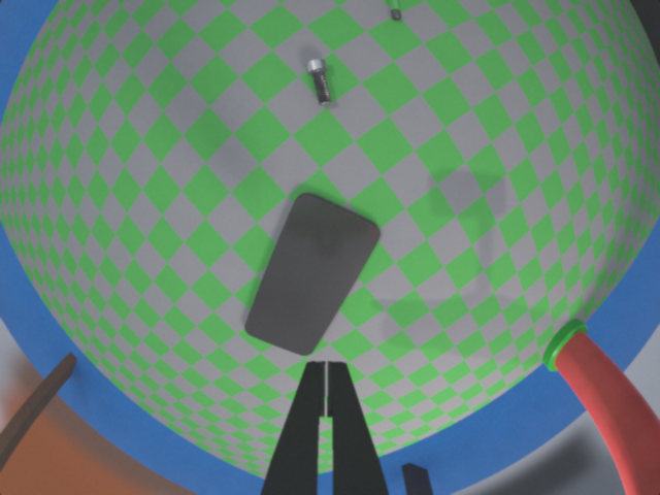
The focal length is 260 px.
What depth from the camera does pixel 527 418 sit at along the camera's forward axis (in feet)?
4.810

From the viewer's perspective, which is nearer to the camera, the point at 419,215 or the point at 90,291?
the point at 419,215

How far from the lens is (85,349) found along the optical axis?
268 millimetres

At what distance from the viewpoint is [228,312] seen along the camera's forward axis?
22.9 centimetres

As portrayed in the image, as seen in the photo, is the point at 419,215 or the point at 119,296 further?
the point at 119,296

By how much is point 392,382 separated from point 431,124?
268 mm

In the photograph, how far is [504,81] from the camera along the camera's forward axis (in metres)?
0.155

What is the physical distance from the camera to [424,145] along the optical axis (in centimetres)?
17.9

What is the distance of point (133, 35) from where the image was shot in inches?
5.20

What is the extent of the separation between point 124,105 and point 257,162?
0.155 meters

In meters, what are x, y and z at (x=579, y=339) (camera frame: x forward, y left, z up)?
(0.220, -0.350, -0.130)

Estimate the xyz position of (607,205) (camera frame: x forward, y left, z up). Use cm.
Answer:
(18.8, -36.3, 5.5)

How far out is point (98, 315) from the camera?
239 mm

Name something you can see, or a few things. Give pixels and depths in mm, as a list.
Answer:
- phone (309, 273): 206 mm
- bolt (320, 80): 152 mm

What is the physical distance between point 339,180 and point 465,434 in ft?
7.316

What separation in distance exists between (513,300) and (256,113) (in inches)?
12.16

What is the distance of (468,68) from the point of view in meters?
0.154
